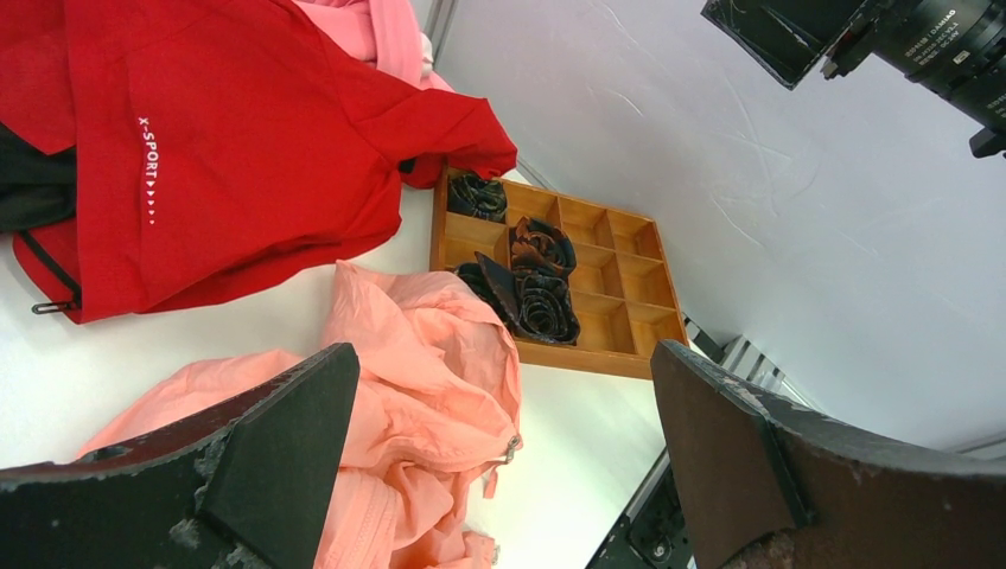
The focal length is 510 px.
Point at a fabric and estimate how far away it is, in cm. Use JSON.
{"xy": [242, 133], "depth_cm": 46.7}
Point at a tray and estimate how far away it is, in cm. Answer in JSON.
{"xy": [626, 311], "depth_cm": 68.2}
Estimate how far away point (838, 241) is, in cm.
66.0
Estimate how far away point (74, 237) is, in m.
0.449
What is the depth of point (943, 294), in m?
0.614
